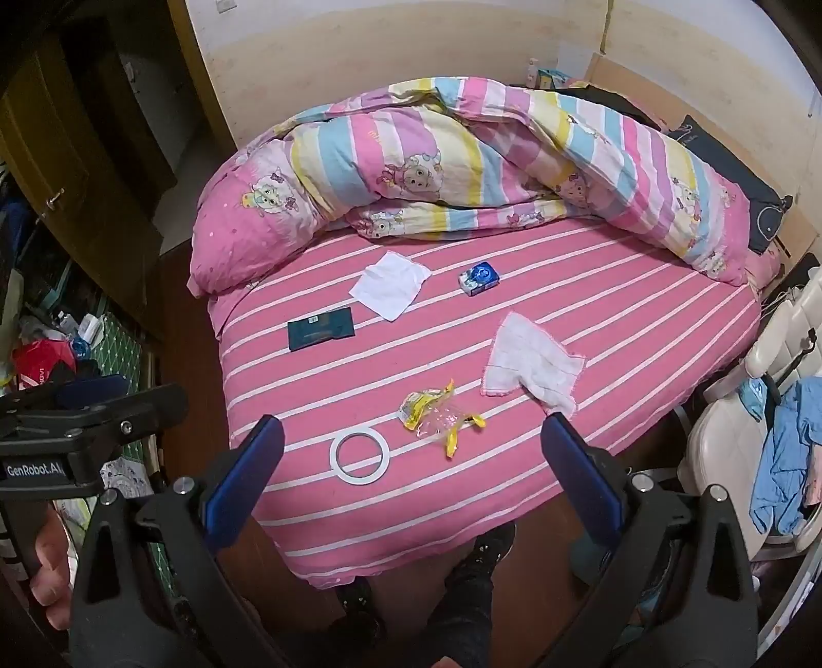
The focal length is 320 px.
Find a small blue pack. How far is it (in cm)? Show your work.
Location: (479, 278)
Opposite edges: (460, 287), (494, 270)
Size in the image = √((494 − 460)² + (287 − 270)²) = 38 px
Physical size ≈ 8.3 cm
Depth = focal length × physical size ÷ size in the image = 320 × 8.3 ÷ 38 = 69.9 cm
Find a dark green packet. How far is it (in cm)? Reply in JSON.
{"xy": [321, 328], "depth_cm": 63.1}
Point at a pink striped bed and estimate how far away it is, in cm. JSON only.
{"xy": [617, 319], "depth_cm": 61.3}
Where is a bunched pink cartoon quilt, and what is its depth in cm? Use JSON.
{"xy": [463, 165], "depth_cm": 60.3}
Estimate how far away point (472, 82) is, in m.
0.54
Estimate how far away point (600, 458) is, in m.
0.09
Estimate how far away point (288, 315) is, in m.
0.66
